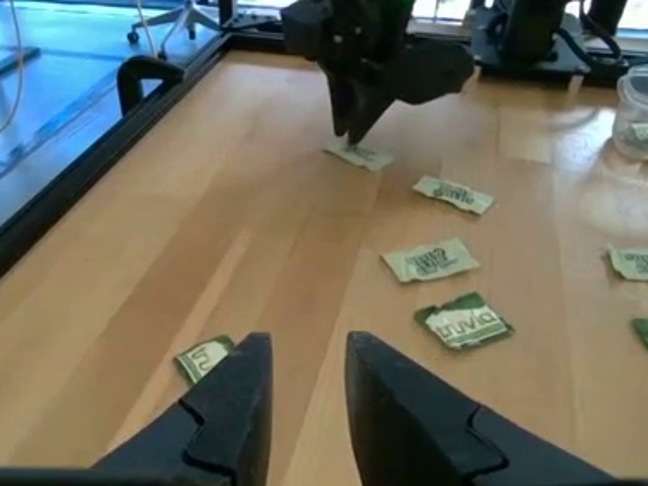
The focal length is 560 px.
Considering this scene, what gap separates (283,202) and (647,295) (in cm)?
26.7

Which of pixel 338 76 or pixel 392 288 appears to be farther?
pixel 338 76

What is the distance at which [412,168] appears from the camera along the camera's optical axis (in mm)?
525

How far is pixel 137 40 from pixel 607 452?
3159mm

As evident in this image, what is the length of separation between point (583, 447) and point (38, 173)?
2093 mm

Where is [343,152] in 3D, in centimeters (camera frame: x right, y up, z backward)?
(1.7, 8.6, -54.3)

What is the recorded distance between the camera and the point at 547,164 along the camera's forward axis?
54.1cm

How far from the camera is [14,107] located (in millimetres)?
2387

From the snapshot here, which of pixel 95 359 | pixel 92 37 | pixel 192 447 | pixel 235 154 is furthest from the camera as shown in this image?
pixel 92 37

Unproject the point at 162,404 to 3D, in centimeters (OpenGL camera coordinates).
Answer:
(-9.1, -9.1, -30.3)

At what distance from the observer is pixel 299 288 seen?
0.389m

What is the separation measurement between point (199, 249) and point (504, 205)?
0.252 metres

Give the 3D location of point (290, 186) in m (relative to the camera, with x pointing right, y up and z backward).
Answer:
(-0.031, 0.048, -0.489)

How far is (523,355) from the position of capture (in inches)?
13.98

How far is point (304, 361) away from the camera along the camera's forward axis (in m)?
0.338

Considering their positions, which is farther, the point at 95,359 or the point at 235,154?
the point at 235,154

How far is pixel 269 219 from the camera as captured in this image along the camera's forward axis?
45.0cm

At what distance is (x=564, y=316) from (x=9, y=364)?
354 mm

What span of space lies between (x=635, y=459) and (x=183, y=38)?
2.998 metres

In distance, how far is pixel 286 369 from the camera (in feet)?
1.084

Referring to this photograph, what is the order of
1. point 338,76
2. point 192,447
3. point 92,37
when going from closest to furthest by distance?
point 192,447, point 338,76, point 92,37

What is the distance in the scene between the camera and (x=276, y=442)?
29.1 centimetres

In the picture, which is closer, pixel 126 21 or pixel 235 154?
pixel 235 154
